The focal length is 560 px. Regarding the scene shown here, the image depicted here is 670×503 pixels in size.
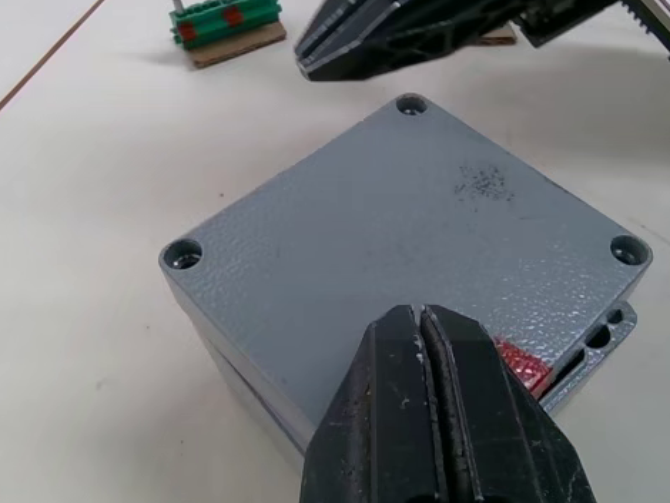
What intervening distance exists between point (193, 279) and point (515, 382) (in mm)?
66

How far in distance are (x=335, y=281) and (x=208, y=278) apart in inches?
0.97

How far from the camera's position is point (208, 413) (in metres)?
0.15

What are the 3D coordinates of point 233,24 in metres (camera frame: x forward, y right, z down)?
(0.244, -0.043, -0.096)

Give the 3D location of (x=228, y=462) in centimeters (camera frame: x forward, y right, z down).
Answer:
(14.6, -2.8, 5.5)

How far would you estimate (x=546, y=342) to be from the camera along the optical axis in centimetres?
10.1

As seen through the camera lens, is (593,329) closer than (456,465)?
No

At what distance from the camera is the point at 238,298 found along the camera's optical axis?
0.11m

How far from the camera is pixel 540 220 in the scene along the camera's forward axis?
0.12m

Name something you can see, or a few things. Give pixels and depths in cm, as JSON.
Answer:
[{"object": "grey lid", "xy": [392, 240], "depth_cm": 11.7}]

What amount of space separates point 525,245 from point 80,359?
0.13 meters

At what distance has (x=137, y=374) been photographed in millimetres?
162

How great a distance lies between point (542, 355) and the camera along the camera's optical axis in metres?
0.10

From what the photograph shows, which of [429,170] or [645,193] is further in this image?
[645,193]

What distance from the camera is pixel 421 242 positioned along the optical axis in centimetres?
11.6

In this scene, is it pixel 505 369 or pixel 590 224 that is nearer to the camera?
pixel 505 369

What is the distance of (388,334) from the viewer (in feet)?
0.28

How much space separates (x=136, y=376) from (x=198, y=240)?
0.07 meters
